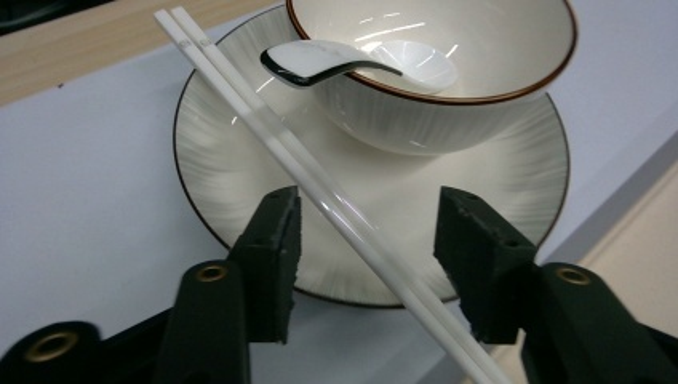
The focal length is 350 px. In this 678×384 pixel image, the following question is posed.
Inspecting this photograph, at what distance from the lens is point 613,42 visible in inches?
10.03

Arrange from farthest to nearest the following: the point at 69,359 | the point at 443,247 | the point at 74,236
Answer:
the point at 74,236
the point at 443,247
the point at 69,359

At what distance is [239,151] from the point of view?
174 mm

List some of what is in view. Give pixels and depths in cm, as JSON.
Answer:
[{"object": "chopsticks", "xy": [320, 188], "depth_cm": 13.3}, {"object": "plate", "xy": [510, 172], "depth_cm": 17.1}]

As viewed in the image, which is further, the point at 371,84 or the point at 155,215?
the point at 155,215

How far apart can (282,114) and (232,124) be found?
0.03m

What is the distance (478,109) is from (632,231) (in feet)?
0.43

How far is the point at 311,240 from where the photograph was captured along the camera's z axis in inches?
6.17

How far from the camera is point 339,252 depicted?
154mm

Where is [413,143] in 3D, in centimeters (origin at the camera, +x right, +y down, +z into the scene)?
(2.8, -1.9, 13.3)

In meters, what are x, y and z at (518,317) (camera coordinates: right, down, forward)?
(0.038, 0.027, 0.074)

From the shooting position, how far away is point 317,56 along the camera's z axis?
0.321ft

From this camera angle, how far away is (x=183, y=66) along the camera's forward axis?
0.21m

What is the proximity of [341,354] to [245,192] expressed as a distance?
0.273 ft

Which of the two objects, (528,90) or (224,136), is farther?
(224,136)

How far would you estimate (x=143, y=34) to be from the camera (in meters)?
0.24

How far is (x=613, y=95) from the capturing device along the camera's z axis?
0.23m

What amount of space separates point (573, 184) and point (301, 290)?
163mm
